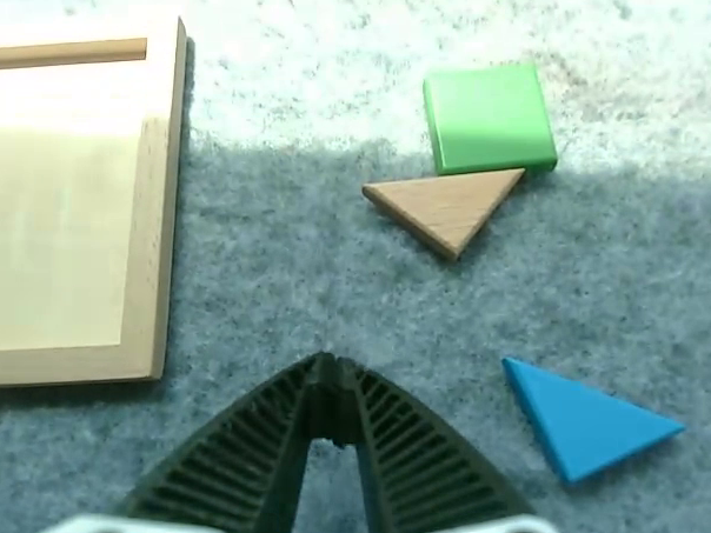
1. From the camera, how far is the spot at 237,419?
about 101 millimetres
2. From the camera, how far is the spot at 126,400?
about 151 millimetres
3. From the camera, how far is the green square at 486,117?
about 161 millimetres
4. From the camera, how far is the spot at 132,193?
about 168 millimetres
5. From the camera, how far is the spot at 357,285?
about 158 millimetres
